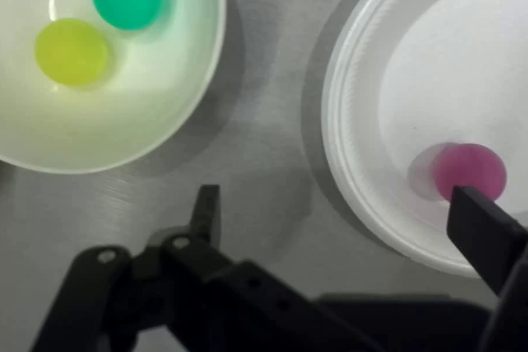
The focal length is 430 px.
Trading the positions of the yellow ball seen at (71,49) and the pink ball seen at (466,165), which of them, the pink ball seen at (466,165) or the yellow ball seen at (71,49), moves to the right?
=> The yellow ball.
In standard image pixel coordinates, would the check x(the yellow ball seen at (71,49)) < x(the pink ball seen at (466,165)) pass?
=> Yes.
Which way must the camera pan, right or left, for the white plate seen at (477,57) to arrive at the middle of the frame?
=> Right.
